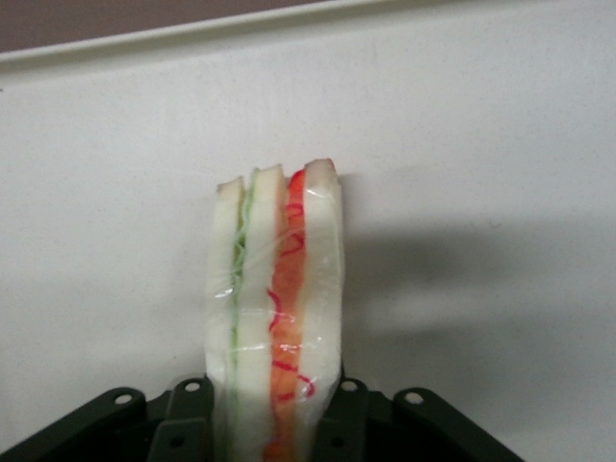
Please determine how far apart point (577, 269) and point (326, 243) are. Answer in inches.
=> 5.5
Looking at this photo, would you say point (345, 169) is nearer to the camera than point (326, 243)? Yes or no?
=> no
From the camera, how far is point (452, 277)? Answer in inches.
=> 7.2
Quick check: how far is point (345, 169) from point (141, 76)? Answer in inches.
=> 4.2
